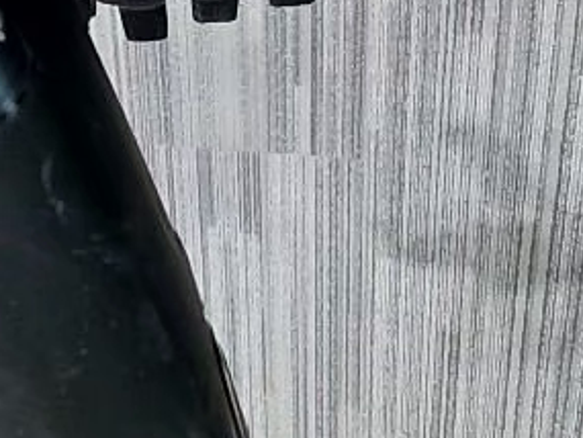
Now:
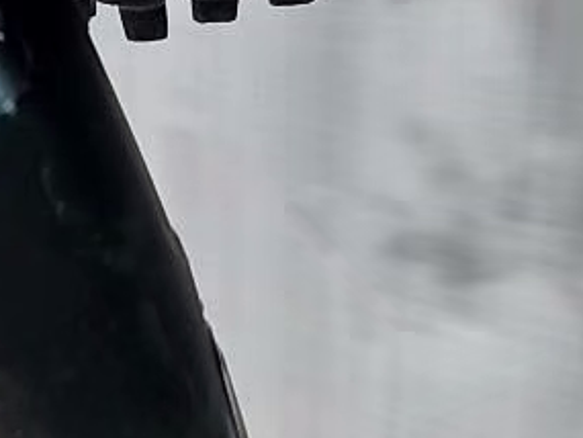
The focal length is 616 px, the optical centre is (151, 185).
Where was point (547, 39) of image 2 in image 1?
[280, 27]
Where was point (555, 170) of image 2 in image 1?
[297, 124]
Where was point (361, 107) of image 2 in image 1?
[175, 88]
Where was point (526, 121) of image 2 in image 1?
[277, 89]
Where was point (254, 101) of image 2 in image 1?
hidden
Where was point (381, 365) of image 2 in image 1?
[210, 292]
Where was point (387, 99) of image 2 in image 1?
[191, 80]
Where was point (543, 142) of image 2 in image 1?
[288, 104]
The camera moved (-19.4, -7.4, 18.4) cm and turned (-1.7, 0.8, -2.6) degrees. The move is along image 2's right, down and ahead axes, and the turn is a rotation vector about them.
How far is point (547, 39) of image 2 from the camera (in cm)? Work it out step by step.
Same point in image 1: (280, 27)
Lens distortion: small
Without the rotation = (280, 27) rotated by (1.7, -0.8, 2.6) degrees = (280, 14)
Disparity in x = 280 − 547 = -267 px
Pixels from centre = 280 − 151 = 129 px
Depth = (focal length × move right − pixels from centre × move ahead) / disparity = (616 × (-19.4) − 129 × 18.4) / (-267) = (-11950.4 − 2373.6) / (-267) = -14324 / (-267) = 53.6 cm
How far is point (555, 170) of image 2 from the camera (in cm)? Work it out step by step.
Same point in image 1: (297, 124)
Lens distortion: small
Without the rotation = (297, 124) rotated by (1.7, -0.8, 2.6) degrees = (291, 112)
Disparity in x = 291 − 555 = -264 px
Pixels from centre = 291 − 151 = 140 px
Depth = (focal length × move right − pixels from centre × move ahead) / disparity = (616 × (-19.4) − 140 × 18.4) / (-264) = (-11950.4 − 2576) / (-264) = -14526.4 / (-264) = 55.0 cm
